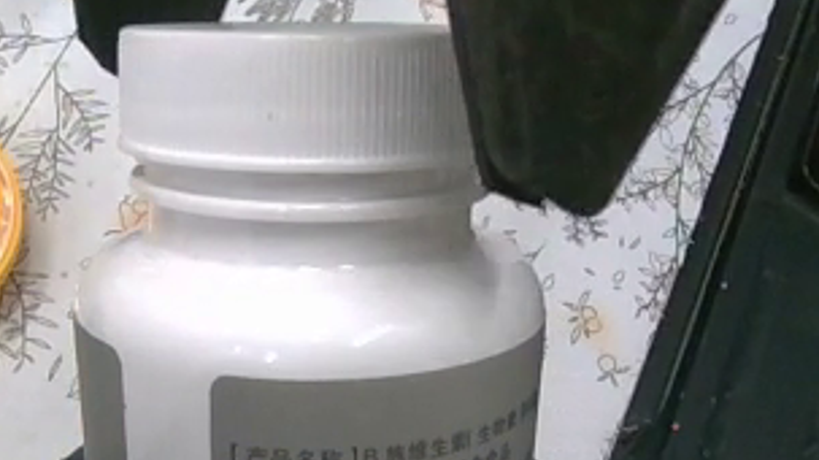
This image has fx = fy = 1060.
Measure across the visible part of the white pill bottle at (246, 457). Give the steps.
Physical span: about 4.5 cm
Edges: (87, 457), (531, 457)
Span in pixels = 531 - 87 = 444 px
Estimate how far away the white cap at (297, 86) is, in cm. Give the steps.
Physical span: about 1.2 cm
Edges: (297, 25), (297, 169)
Span in pixels = 169 - 25 = 144 px
Distance = focal length * physical span / span in pixels = 1060 * 1.2 / 144 = 8.8 cm
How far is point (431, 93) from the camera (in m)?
0.094
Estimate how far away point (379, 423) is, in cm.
9.5
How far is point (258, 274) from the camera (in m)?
0.096
